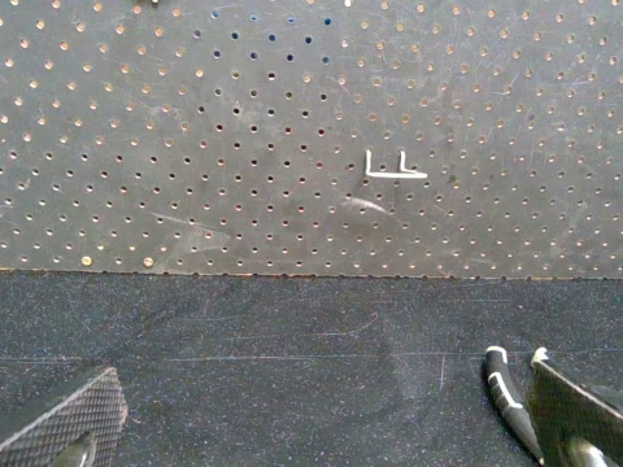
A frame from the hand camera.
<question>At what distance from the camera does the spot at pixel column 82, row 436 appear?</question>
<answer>It's roughly 8.7 centimetres from the lens.</answer>
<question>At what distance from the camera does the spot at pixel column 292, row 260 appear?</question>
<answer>It's roughly 37.3 centimetres from the lens.</answer>
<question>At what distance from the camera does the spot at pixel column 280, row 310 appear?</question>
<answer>It's roughly 34.0 centimetres from the lens.</answer>
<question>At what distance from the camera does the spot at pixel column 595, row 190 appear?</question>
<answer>It's roughly 36.0 centimetres from the lens.</answer>
